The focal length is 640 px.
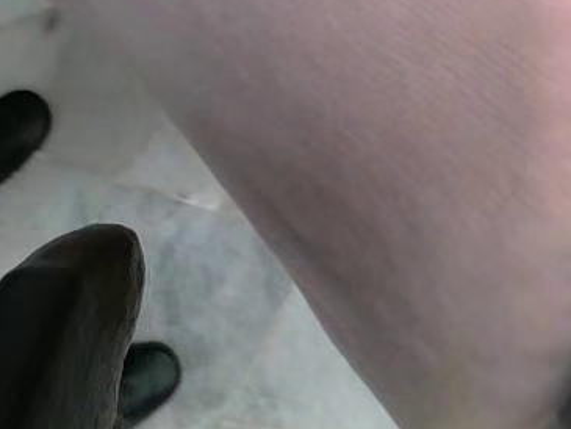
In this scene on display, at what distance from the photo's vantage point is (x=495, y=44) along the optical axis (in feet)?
0.208

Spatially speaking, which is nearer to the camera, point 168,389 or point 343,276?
point 343,276

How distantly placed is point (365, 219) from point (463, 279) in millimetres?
13

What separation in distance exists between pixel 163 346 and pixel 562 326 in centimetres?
58.5

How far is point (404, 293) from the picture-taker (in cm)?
7.9

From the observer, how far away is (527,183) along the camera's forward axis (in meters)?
0.067

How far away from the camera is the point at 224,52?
74 millimetres

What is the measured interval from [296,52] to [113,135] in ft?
1.978

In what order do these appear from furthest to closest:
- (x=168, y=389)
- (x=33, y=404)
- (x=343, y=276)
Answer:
(x=168, y=389)
(x=343, y=276)
(x=33, y=404)

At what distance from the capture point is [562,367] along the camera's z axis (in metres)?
0.080

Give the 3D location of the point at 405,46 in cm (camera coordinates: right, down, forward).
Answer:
(1.2, -1.7, 6.4)

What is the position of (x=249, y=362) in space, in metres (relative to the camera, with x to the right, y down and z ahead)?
(-0.036, 0.143, 0.622)

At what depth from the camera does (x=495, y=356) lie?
0.079 metres

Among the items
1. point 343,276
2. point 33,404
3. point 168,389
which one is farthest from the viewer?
point 168,389

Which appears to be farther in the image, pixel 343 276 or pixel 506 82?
pixel 343 276

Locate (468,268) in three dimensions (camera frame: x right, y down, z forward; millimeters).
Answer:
(20, 6, 72)

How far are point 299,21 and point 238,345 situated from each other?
57.9cm

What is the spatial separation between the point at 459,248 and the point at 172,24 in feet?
0.141

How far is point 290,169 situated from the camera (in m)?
0.079

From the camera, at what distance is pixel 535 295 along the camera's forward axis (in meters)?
0.072

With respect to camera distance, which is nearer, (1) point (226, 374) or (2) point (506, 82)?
(2) point (506, 82)

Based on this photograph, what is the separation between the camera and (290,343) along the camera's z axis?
2.013 ft
